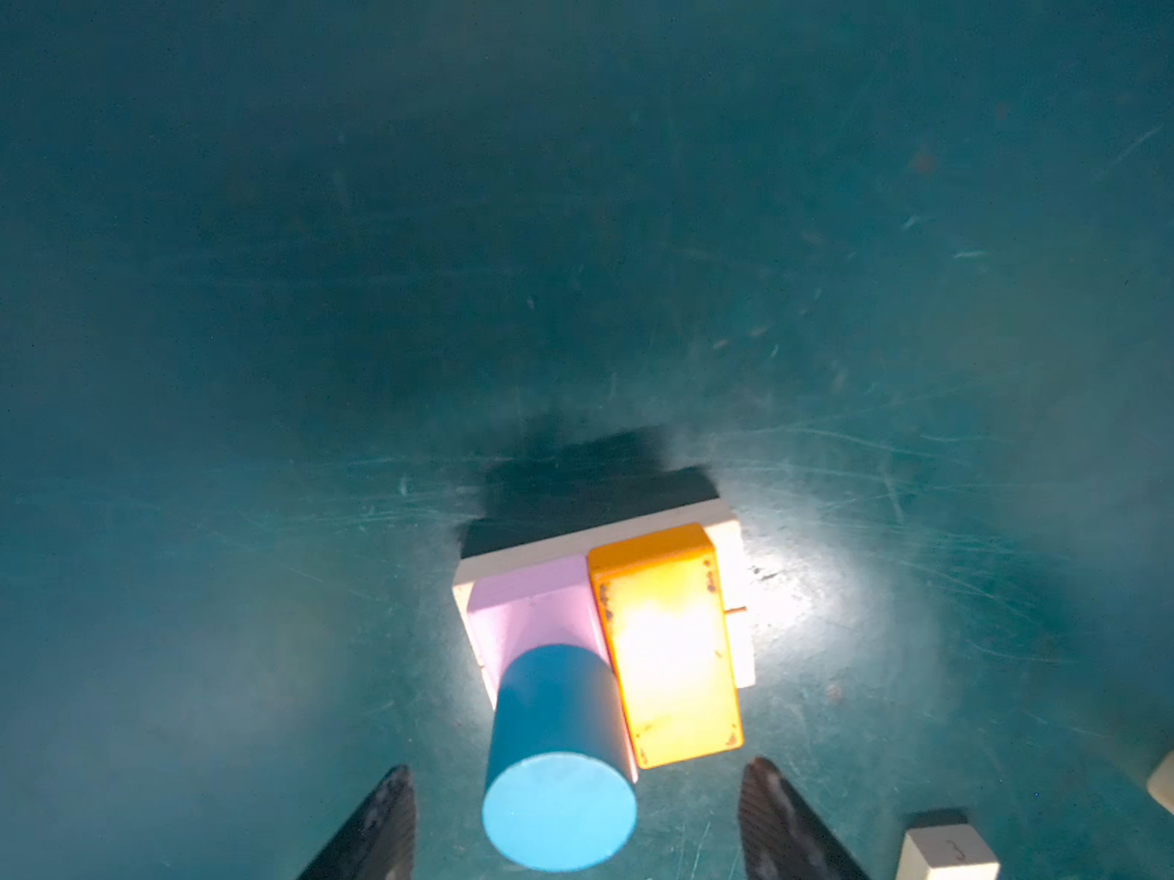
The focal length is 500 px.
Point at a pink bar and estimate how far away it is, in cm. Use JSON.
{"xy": [529, 608], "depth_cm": 12.1}
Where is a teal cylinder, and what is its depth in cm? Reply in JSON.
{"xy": [559, 804], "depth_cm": 9.8}
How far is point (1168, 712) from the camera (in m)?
0.17
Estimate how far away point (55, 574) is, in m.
0.15
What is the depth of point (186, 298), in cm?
12.2
